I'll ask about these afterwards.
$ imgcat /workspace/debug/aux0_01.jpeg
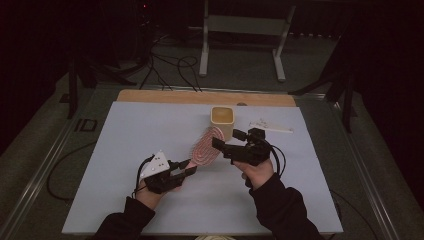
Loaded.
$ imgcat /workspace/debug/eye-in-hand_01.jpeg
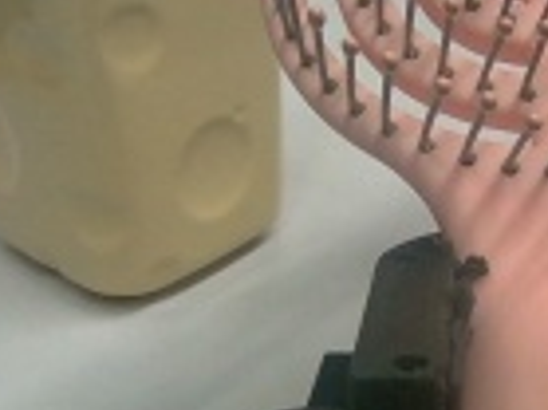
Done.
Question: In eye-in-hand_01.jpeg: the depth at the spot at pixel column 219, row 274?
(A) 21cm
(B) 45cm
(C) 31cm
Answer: C

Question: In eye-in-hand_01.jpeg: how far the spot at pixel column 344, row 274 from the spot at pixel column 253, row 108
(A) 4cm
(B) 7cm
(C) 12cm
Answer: B

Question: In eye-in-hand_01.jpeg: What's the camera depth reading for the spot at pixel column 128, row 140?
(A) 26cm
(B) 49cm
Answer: A

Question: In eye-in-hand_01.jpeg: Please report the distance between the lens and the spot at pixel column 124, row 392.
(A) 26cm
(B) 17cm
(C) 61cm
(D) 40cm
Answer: A

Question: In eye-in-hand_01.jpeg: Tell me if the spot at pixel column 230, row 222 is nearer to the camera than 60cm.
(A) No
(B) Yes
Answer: B

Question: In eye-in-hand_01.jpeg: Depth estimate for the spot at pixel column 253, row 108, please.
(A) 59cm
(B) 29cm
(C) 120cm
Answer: B

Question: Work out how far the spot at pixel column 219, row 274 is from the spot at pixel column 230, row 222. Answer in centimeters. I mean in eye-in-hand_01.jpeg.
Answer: 2cm

